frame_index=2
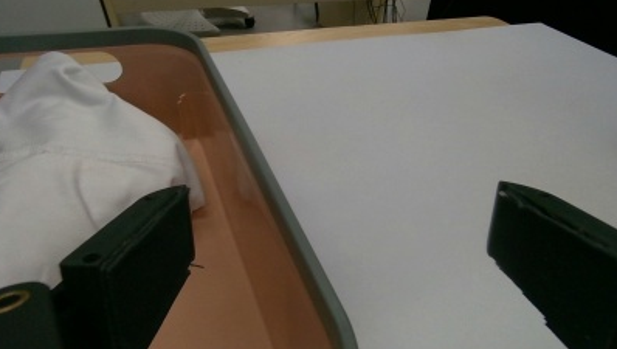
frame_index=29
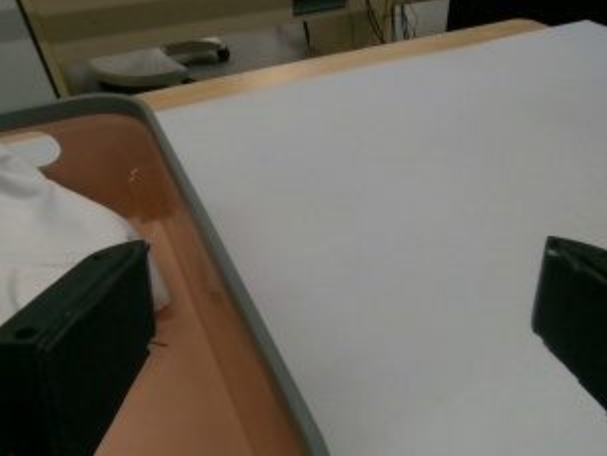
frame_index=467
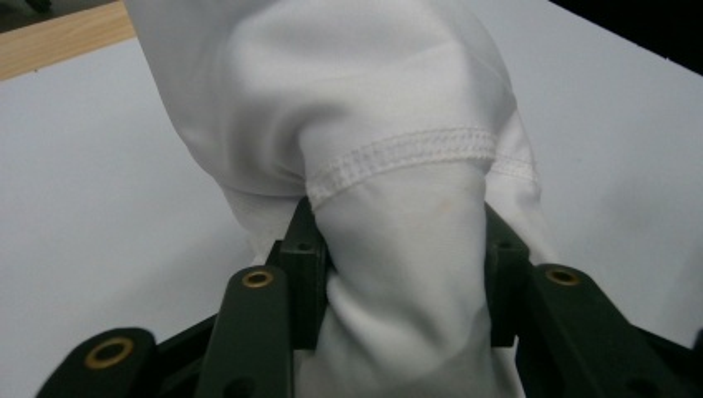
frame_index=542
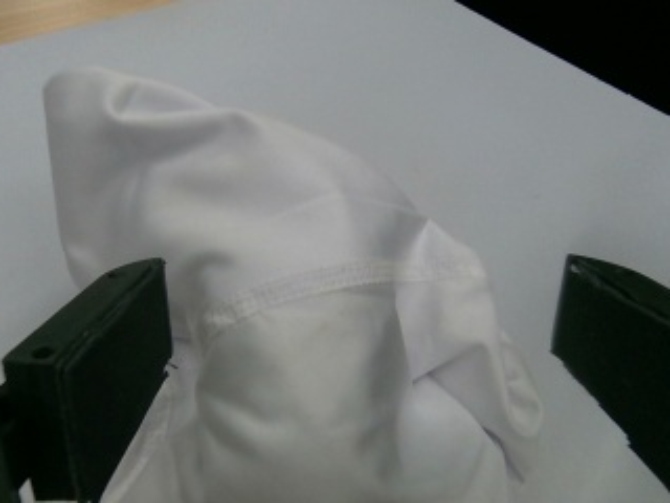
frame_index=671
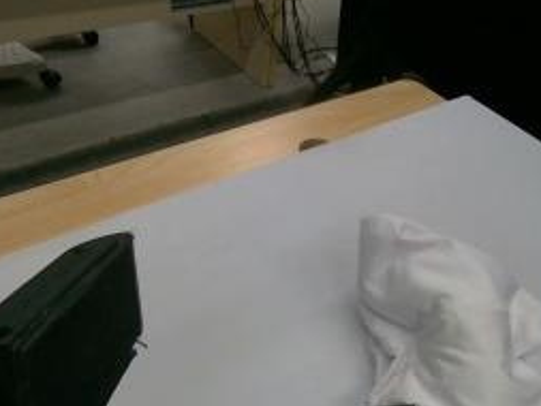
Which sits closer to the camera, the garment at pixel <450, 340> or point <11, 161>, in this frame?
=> garment at pixel <450, 340>
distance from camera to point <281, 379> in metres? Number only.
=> 0.316
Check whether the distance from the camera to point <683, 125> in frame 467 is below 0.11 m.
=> no
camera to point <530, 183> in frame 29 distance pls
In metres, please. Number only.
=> 0.334
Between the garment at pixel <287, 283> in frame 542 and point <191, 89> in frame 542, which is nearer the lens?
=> garment at pixel <287, 283> in frame 542
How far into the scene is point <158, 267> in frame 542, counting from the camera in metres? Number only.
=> 0.095
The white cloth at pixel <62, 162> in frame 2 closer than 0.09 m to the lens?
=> no
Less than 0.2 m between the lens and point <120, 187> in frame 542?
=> yes
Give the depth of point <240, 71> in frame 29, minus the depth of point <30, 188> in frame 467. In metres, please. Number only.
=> 1.781
